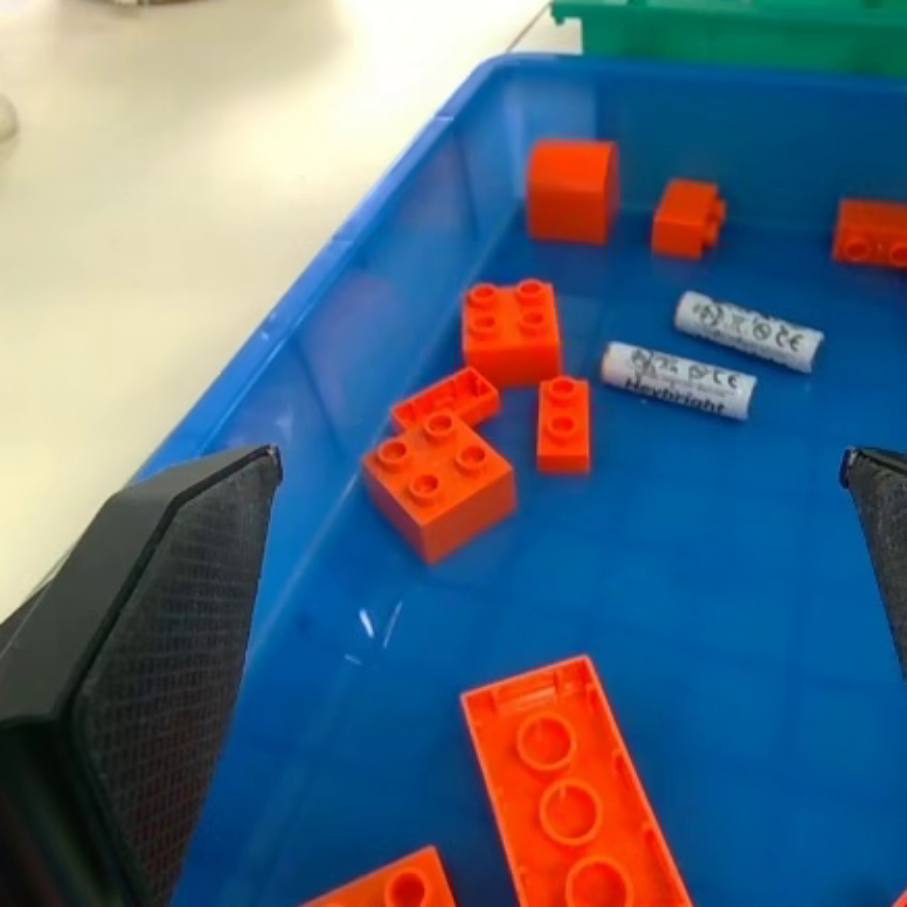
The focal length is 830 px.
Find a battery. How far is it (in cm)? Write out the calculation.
Position in the image: (641, 371)
Edges: (601, 361), (750, 399)
Apparent span = sqrt((750 - 601)^2 + (399 - 361)^2) = 154 px
Real span: about 4.6 cm
Distance = focal length * real span / apparent span = 830 * 4.6 / 154 = 24.8 cm
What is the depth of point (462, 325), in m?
0.260
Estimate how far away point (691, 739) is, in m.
0.183
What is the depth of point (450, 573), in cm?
21.9
